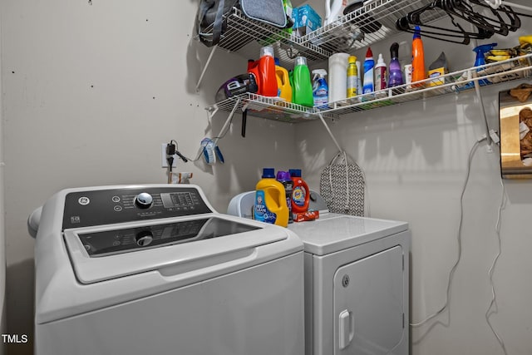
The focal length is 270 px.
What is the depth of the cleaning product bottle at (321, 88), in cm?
199.2
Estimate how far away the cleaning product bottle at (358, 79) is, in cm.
186.5
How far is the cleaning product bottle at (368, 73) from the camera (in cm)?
177.1
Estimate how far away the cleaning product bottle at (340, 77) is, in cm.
190.9
